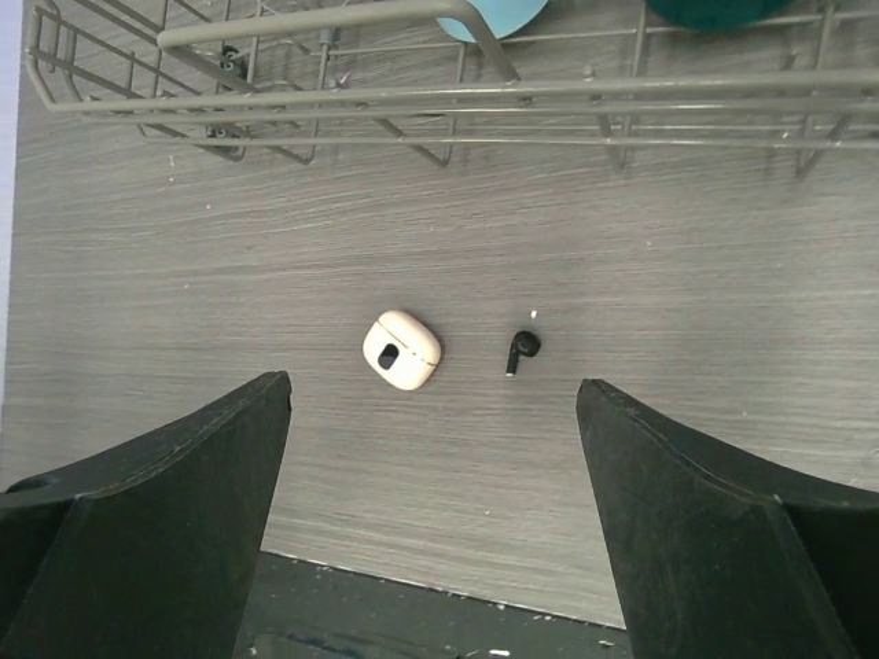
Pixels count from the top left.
hey, in this photo is the black earbud on the left or right side of the rack at (x=703, y=110)? Format: JSON
=> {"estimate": "left"}
vertically in the picture, does the black earbud go down or up to reach the rack at (x=703, y=110)? Format: JSON
=> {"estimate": "up"}
Destination is the black earbud. Moving the rack at (x=703, y=110) there: closer to the camera or farther from the camera? Format: JSON
=> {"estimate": "farther"}
